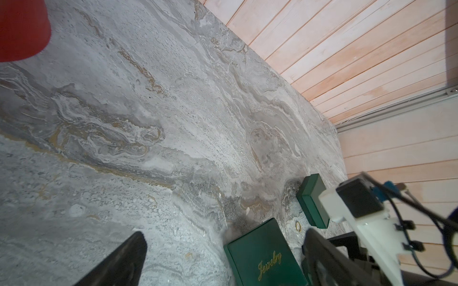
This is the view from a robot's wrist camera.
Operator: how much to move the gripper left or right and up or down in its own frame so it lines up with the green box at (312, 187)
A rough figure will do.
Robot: 8 inches right, 6 inches down
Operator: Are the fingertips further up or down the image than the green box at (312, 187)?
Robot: down
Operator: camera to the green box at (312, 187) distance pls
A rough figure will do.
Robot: 14 inches
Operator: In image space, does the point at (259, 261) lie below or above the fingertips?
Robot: below
